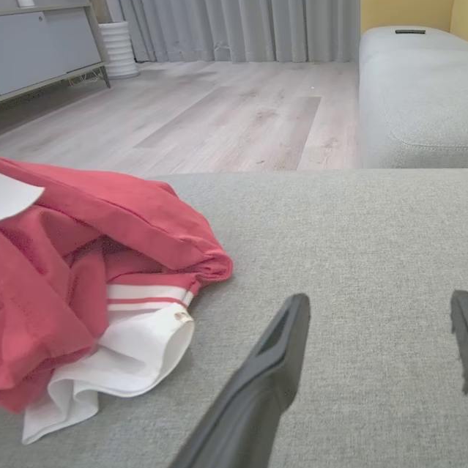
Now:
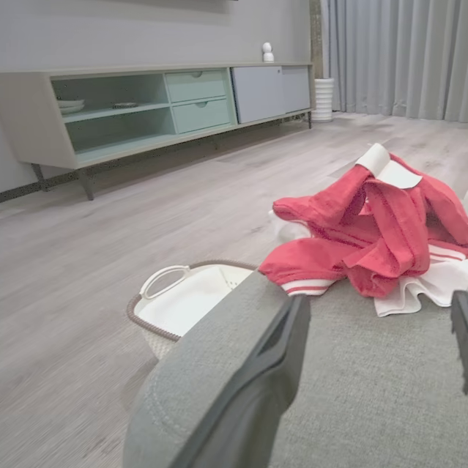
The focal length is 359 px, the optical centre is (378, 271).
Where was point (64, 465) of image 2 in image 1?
out of view
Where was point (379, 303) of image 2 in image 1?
[29, 417]
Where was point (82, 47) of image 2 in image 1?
out of view
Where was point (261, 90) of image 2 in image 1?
[20, 47]
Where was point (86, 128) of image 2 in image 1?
out of view
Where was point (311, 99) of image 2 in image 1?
[100, 50]
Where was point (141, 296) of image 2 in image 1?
out of view
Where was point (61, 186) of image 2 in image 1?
out of view
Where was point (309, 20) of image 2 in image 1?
out of view
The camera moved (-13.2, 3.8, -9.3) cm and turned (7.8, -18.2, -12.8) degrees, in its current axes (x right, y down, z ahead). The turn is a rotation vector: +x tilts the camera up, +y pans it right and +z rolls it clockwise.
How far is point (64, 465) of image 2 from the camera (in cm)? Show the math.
Same point in image 1: out of view, so can't triangulate
Depth ≈ 54.5 cm
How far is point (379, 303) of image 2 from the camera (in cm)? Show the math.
Same point in image 1: (29, 417)
Lens distortion: too large to triangulate
Depth ≈ 30.3 cm
